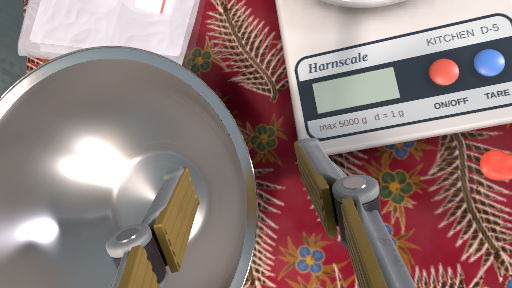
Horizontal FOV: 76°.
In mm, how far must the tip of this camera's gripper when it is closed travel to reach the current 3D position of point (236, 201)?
70

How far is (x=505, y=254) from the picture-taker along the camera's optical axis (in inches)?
9.06

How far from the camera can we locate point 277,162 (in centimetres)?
26.7

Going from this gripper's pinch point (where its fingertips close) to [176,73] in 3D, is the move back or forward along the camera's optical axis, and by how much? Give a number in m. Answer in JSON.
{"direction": "forward", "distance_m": 0.027}

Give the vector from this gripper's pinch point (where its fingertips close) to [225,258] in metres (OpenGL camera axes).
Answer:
(-0.016, -0.058, -0.060)

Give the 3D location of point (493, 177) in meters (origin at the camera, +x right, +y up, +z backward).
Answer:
(0.169, -0.024, -0.235)

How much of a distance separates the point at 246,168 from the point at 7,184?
0.598ft

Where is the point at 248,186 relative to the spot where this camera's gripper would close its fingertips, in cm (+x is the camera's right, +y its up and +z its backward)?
(0.1, -0.1, -1.0)

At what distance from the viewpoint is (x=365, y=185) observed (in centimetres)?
12.1

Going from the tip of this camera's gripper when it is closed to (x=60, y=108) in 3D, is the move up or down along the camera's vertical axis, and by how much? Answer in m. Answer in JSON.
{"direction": "up", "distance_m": 0.049}

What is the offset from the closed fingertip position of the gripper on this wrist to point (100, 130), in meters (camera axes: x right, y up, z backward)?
(-0.121, 0.033, -0.098)

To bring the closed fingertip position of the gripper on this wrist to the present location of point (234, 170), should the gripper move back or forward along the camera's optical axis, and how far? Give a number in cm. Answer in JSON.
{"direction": "forward", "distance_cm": 6.6}

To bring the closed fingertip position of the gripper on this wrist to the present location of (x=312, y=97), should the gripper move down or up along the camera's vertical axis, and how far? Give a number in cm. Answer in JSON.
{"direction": "up", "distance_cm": 5.7}

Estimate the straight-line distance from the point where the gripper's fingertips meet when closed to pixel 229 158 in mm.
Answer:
70

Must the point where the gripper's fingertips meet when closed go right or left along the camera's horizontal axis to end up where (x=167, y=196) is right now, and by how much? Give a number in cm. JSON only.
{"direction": "left", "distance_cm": 3.6}

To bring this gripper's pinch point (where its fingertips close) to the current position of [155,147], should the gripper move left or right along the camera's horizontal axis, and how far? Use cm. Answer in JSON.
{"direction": "left", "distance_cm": 8.1}

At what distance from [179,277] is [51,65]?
6.83 inches

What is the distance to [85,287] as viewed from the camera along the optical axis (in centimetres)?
24.8

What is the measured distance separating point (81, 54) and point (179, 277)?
0.172 metres

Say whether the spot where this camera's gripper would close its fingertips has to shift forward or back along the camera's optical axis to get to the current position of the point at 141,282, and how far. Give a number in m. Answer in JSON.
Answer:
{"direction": "back", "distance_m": 0.059}
